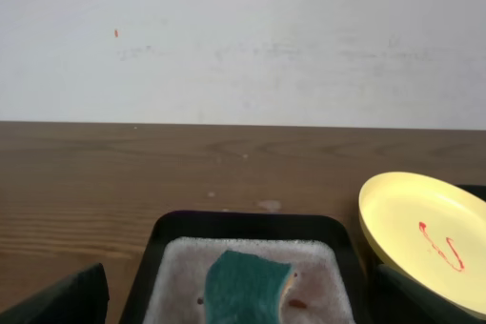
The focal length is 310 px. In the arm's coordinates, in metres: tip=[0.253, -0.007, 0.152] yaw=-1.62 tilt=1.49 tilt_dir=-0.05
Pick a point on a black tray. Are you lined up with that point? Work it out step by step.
Black tray: at (184, 223)
Spot straight below the gripper: below the picture
Offset right in the picture ≈ -0.052 m
Offset up in the picture ≈ 0.186 m
Picture right, in the arm's axes = (cos(yaw), sin(yaw)) = (cos(-1.62), sin(-1.62)) = (-0.049, -0.999)
Picture up, in the arm's axes = (-sin(yaw), cos(yaw)) = (0.999, -0.049)
Move = offset right × picture right + offset up × picture up = -0.052 × (-0.049, -0.999) + 0.186 × (0.999, -0.049) = (0.188, 0.043) m
New position = tip + move = (0.253, -0.007) + (0.188, 0.043) = (0.441, 0.036) m
Distance to move = √(0.188² + 0.043²) = 0.193 m
Lined up (within 0.02 m)? 0.193 ≥ 0.02, so no
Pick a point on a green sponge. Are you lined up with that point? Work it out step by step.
Green sponge: at (248, 279)
Spot straight below the gripper: below the picture
Offset right in the picture ≈ 0.013 m
Offset up in the picture ≈ 0.110 m
Picture right, in the arm's axes = (cos(yaw), sin(yaw)) = (cos(-1.62), sin(-1.62)) = (-0.049, -0.999)
Picture up, in the arm's axes = (-sin(yaw), cos(yaw)) = (0.999, -0.049)
Move = offset right × picture right + offset up × picture up = 0.013 × (-0.049, -0.999) + 0.110 × (0.999, -0.049) = (0.109, -0.018) m
New position = tip + move = (0.253, -0.007) + (0.109, -0.018) = (0.362, -0.025) m
Distance to move = √(0.109² + (-0.018)²) = 0.110 m
Lined up (within 0.02 m)? 0.110 ≥ 0.02, so no
